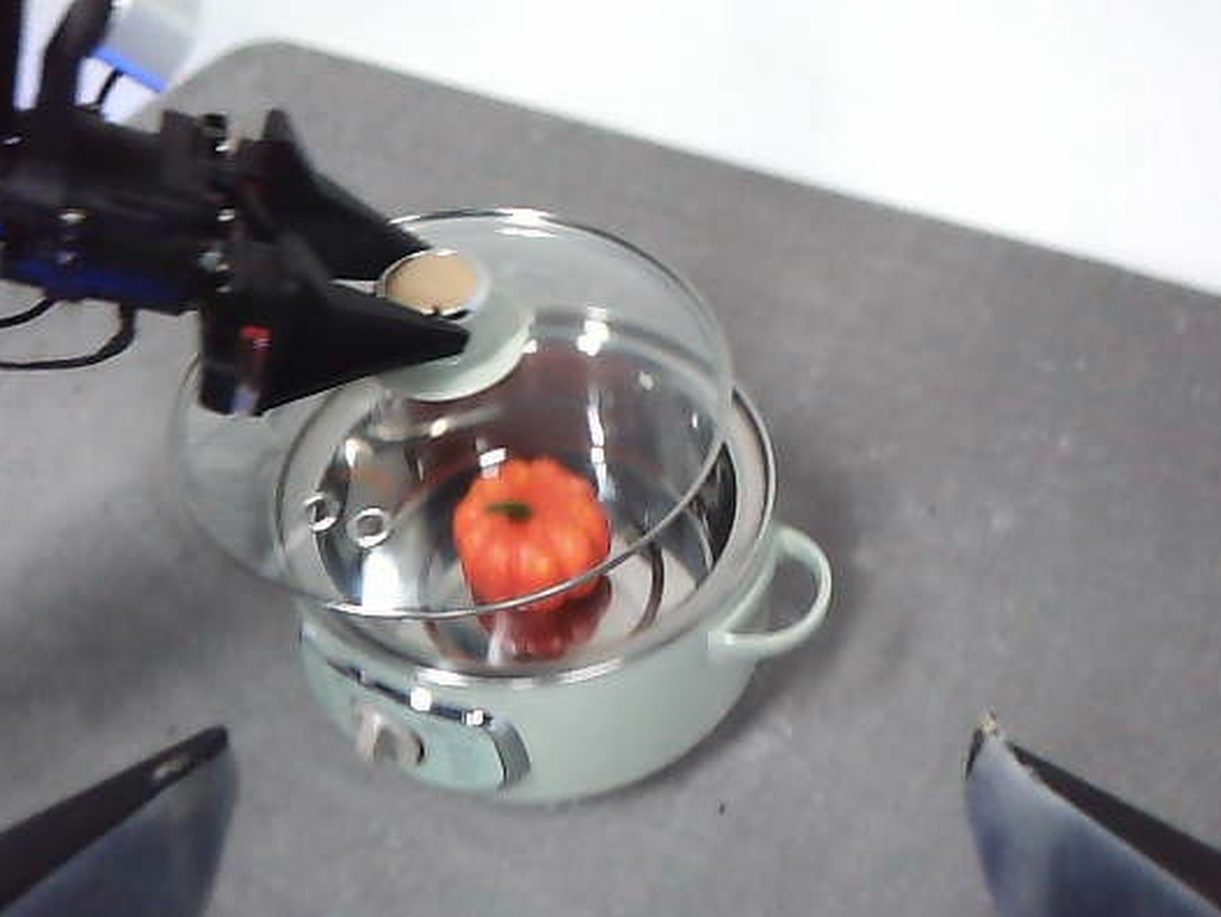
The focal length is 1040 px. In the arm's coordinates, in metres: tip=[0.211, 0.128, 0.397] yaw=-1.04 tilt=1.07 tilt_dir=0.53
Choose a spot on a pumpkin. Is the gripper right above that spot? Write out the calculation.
Pumpkin: pixel (535, 528)
Where the gripper would land: below the image
Offset right in the image ~ -0.033 m
Offset up in the image ~ 0.273 m
Image right, in the arm's axes = (cos(yaw), sin(yaw)) = (cos(-1.04), sin(-1.04)) = (0.506, -0.862)
Image up, in the arm's axes = (-sin(yaw), cos(yaw)) = (0.862, 0.506)
Move = offset right * image right + offset up * image up = -0.033 * (0.506, -0.862) + 0.273 * (0.862, 0.506) = (0.219, 0.167) m
New position = tip + move = (0.211, 0.128) + (0.219, 0.167) = (0.430, 0.295) m
Distance to move = sqrt(0.219**2 + 0.167**2) = 0.275 m
Lined up (within 0.02 m)? 0.275 >= 0.02, so no
